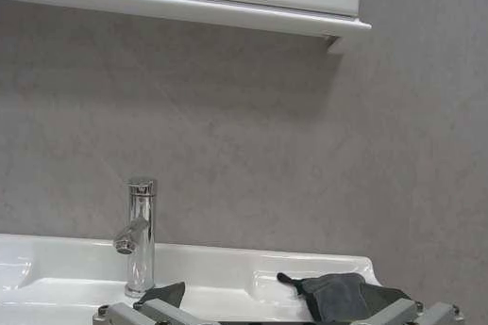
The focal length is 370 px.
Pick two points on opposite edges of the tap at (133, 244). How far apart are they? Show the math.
Real size ≈ 18.9 cm
Edges: (133, 297), (135, 177)
Apparent size = √((135 − 133)² + (297 − 177)²) = 120 px
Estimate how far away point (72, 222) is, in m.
0.646
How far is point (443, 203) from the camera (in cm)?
64.4
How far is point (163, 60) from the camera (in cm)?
59.4
